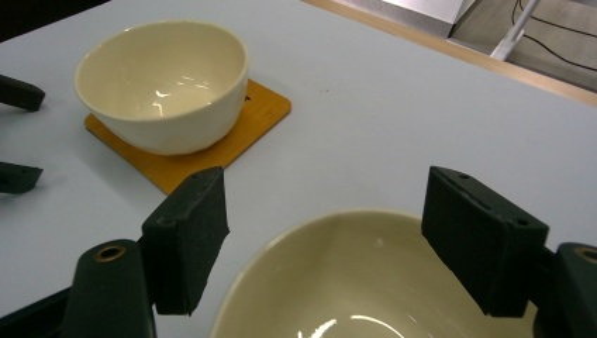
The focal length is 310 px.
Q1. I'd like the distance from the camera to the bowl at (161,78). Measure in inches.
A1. about 11.0 inches

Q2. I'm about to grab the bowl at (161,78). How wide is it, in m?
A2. about 0.115 metres

